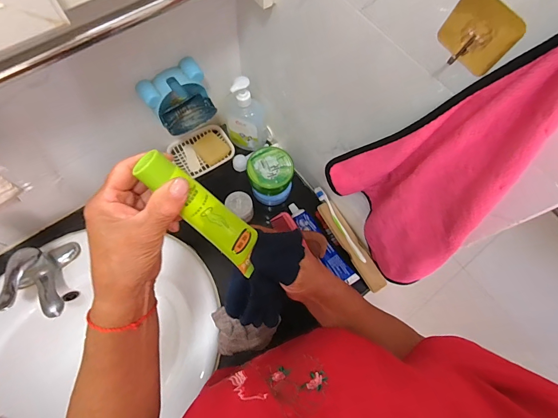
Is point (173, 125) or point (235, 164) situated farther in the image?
point (235, 164)

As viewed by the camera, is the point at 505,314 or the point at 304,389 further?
the point at 505,314

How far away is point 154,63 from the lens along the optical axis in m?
0.643

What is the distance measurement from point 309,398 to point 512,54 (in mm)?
336

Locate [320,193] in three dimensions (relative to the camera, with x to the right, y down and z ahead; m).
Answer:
(0.087, -0.033, 0.703)

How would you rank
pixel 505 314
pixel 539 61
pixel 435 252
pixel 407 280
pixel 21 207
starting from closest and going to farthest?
pixel 539 61, pixel 435 252, pixel 407 280, pixel 21 207, pixel 505 314

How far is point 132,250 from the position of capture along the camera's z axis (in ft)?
0.827

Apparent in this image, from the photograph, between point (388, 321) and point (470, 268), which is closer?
point (388, 321)

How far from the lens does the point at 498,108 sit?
275 mm

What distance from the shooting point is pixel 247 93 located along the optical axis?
65.8 centimetres

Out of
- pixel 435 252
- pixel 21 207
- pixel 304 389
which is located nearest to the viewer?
pixel 304 389

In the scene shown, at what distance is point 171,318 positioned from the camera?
66.1 cm

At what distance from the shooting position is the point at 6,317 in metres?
0.629

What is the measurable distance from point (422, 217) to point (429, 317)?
1517 mm

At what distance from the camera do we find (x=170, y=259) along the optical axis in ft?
2.215

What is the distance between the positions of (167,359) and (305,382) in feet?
1.350

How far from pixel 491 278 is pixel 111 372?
1751mm

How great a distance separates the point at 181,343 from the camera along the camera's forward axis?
2.124 feet

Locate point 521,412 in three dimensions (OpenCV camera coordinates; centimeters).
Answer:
(17.2, 14.5, 23.7)

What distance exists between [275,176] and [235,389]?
410 millimetres

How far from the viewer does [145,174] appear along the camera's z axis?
0.854 ft

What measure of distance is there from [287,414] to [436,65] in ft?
1.153

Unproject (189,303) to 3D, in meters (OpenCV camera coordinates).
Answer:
(-0.180, 0.189, 0.668)
